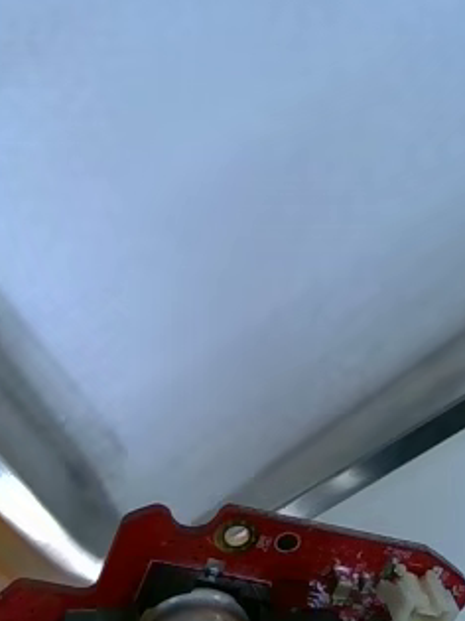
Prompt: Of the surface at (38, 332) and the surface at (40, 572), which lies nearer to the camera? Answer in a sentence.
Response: Of the surface at (38, 332) and the surface at (40, 572), the shallower in depth is the surface at (38, 332).

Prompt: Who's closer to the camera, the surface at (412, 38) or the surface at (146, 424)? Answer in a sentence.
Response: Between the surface at (412, 38) and the surface at (146, 424), the lens is nearest to the surface at (412, 38).

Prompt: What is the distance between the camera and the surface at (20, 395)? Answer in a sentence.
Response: The depth of the surface at (20, 395) is 8.1 in.

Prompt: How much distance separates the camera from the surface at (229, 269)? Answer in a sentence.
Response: From the lens, the surface at (229, 269) is about 8.1 in away.

